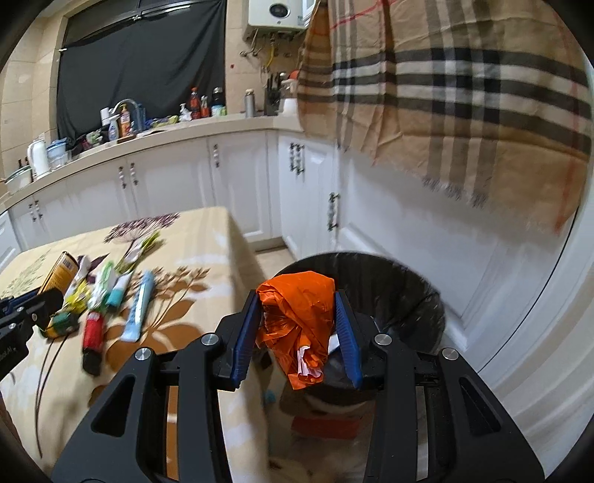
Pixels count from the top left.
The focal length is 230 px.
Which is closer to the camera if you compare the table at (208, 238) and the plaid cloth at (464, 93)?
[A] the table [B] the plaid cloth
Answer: [B]
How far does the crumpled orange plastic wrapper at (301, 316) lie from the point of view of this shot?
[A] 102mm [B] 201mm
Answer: [A]
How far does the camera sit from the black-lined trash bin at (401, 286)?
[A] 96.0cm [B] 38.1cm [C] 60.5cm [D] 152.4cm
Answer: [B]
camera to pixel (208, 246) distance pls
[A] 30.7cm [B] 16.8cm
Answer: [A]
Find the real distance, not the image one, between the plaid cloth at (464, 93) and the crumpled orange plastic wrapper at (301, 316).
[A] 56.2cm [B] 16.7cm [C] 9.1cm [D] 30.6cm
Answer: [D]
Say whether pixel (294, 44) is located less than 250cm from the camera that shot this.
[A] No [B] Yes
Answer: [B]
